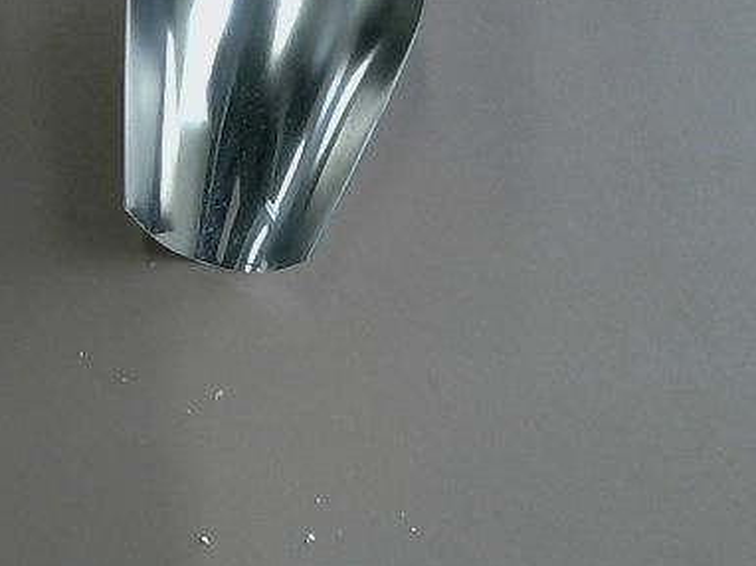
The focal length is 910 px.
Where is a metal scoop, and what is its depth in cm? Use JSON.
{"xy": [272, 52], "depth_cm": 31.4}
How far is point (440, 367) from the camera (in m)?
0.338
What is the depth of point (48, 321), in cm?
34.5
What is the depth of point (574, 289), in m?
0.334
